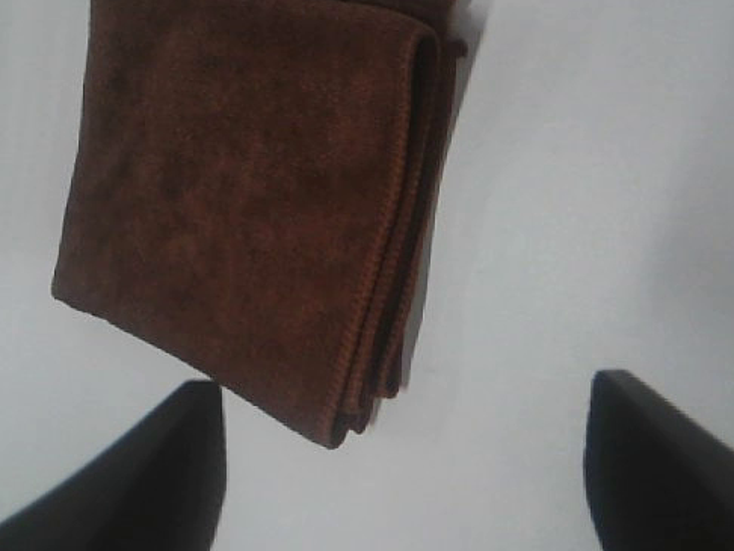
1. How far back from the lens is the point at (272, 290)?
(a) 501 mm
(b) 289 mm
b
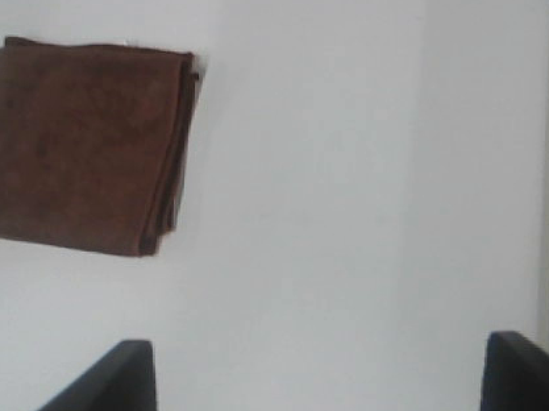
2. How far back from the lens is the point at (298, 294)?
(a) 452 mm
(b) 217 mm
a
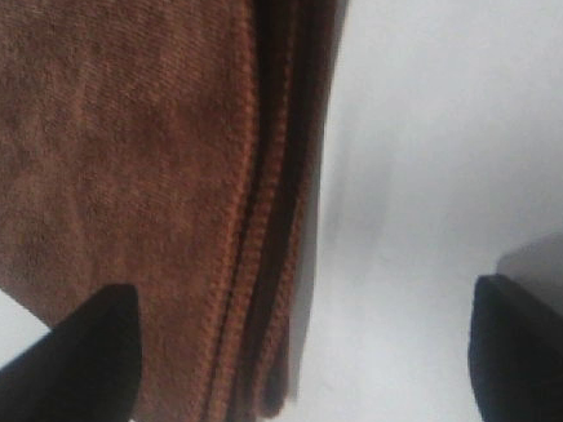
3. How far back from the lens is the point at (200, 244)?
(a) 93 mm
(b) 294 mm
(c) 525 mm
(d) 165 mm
d
